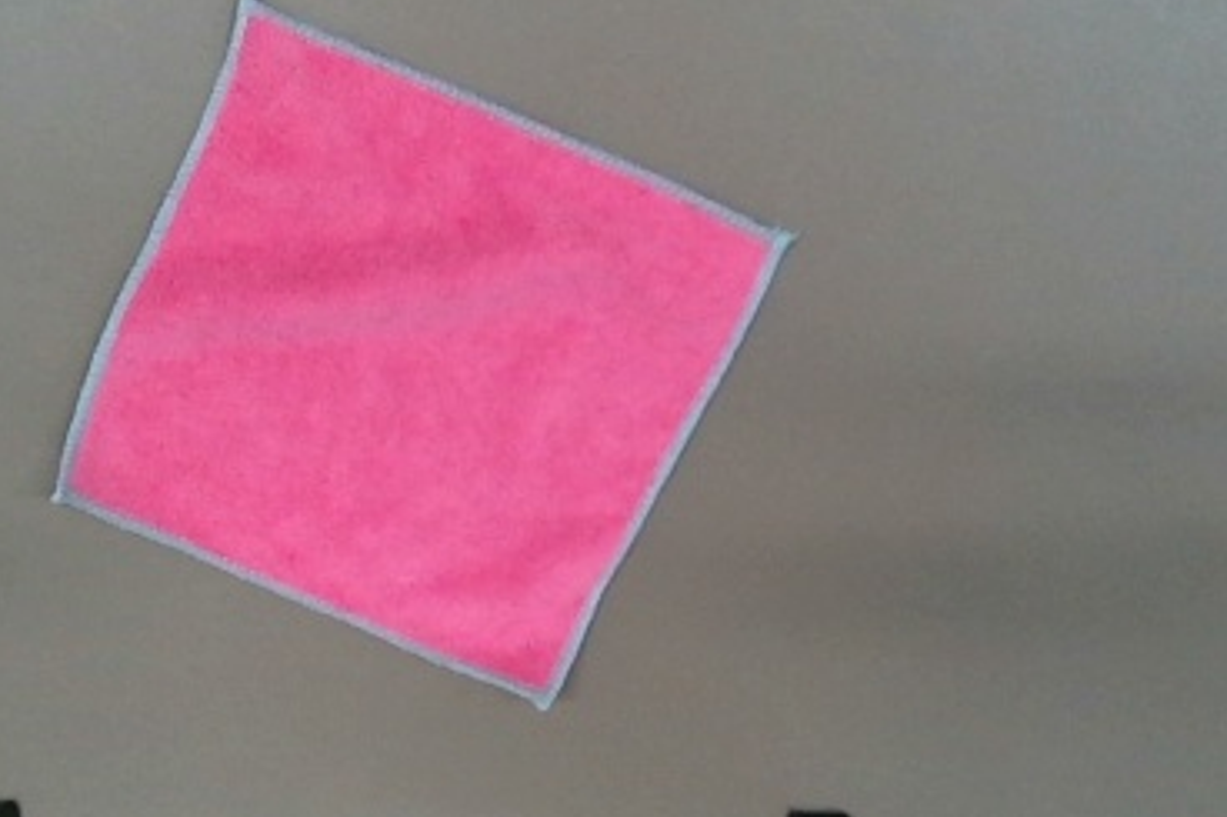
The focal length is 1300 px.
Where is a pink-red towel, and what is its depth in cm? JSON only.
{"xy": [415, 351], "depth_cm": 54.5}
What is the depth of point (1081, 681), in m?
0.574
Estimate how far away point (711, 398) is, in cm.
54.8
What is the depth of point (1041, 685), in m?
0.575
